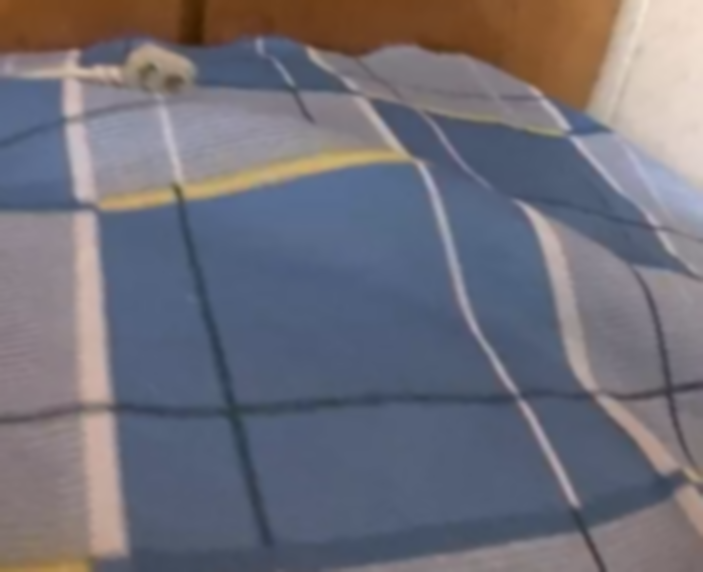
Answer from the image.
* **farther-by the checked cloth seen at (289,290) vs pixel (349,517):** 6.7 centimeters
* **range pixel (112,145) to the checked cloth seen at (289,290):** 10.2 centimeters
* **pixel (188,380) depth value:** 16.8 centimeters
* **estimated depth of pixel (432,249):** 23.6 centimeters
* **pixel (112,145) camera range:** 24.2 centimeters
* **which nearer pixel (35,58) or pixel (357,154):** Pixel (357,154)
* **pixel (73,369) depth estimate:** 16.0 centimeters
